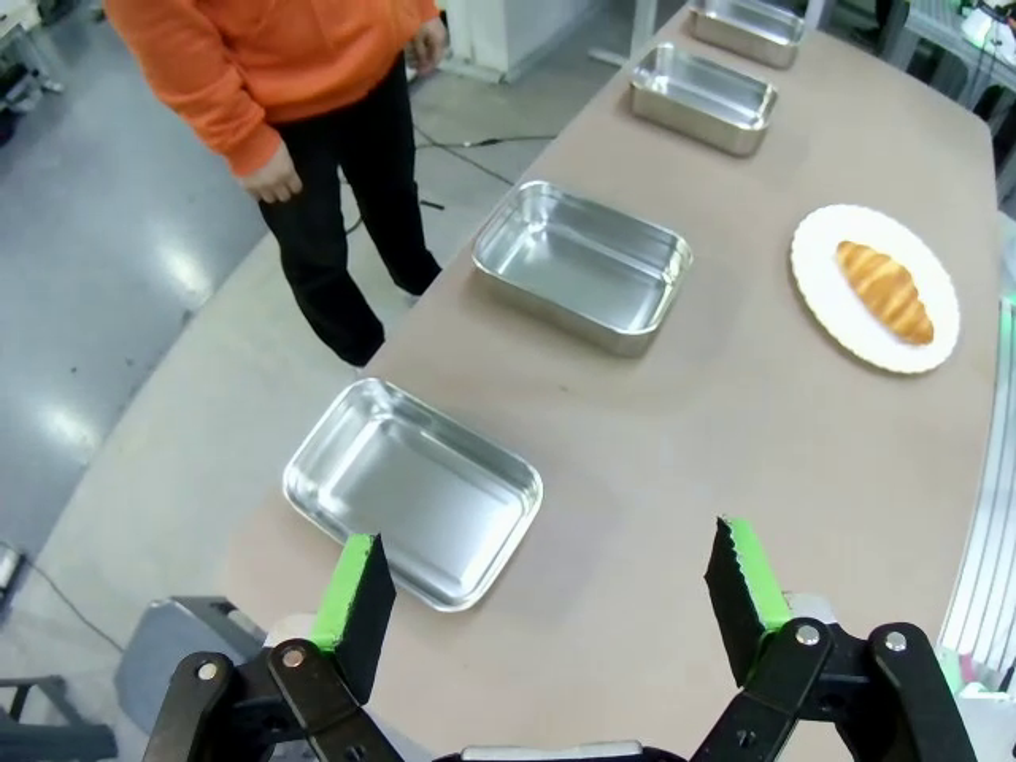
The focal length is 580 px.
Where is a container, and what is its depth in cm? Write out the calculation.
Position in the image: (597, 270)
Opposite edges: (492, 221), (670, 304)
Apparent span = √((670 − 492)² + (304 − 221)²) = 196 px
Actual span ≈ 18.8 cm
Distance from the camera = focal length × actual span / apparent span = 580 × 18.8 / 196 = 55.6 cm
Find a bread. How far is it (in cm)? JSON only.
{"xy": [883, 284], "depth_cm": 50.8}
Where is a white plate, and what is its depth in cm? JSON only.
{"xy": [827, 292], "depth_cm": 53.1}
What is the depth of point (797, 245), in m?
0.554
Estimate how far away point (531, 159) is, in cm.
187.4
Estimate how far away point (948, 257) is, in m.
0.564
